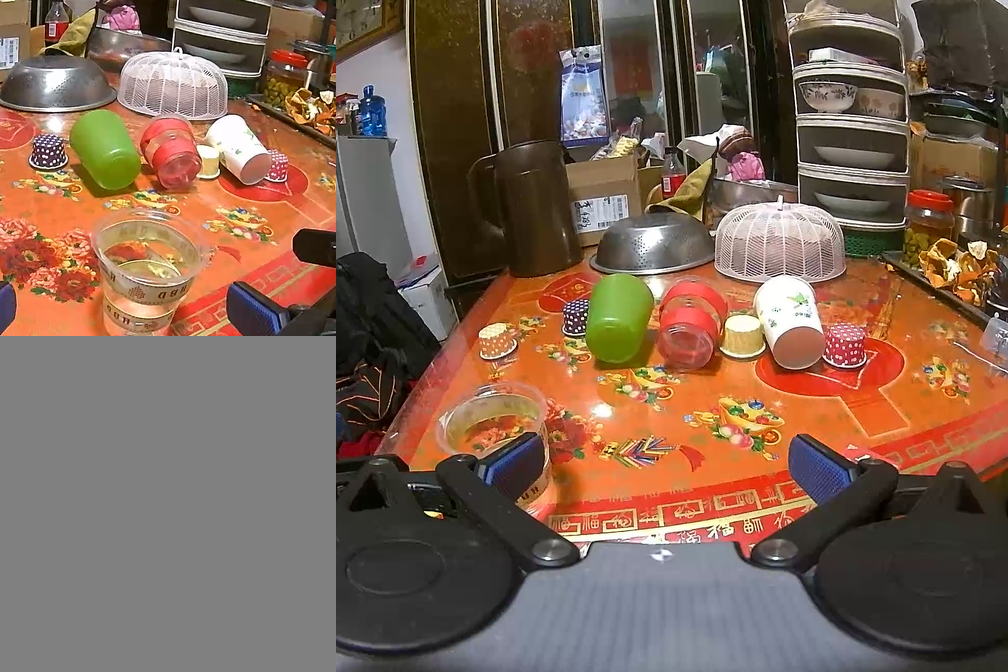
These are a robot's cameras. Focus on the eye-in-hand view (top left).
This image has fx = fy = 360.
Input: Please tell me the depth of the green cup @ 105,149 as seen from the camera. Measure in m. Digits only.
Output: 0.379
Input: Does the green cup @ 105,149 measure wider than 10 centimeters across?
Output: no
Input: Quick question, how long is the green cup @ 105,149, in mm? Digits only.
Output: 100
